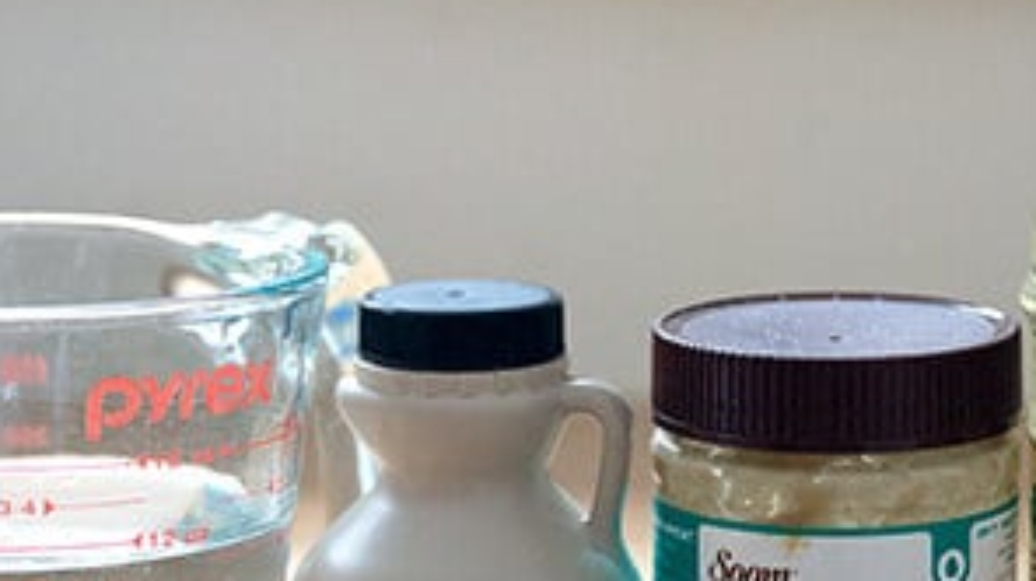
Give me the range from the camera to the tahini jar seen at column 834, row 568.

44 inches

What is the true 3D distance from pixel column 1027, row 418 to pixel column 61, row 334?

9 inches

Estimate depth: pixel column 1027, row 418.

46 inches

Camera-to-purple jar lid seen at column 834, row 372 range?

44 inches

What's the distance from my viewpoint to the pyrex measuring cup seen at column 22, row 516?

45 inches

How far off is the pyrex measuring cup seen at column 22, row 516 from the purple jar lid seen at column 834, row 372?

7 inches

